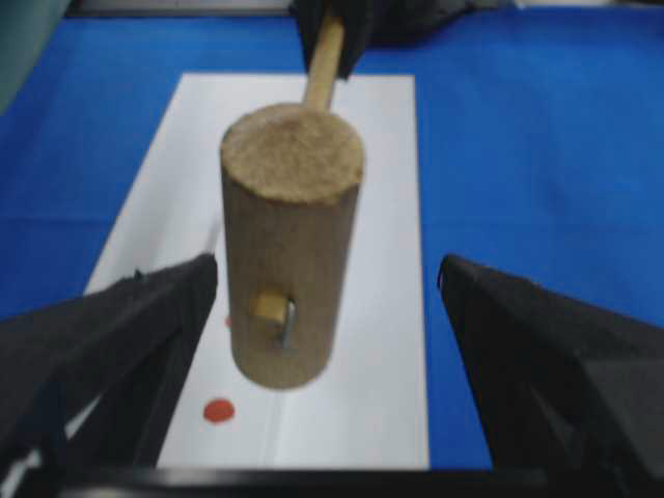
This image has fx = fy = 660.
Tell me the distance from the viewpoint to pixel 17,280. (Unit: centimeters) Approximately 44.4cm.
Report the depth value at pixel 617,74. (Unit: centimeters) Approximately 61.6cm.
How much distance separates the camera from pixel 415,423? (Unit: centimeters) Approximately 35.1cm.
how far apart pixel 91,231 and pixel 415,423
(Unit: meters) Approximately 0.272m.
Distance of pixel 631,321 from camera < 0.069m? No.
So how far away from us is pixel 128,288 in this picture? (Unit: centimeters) Approximately 13.0cm.
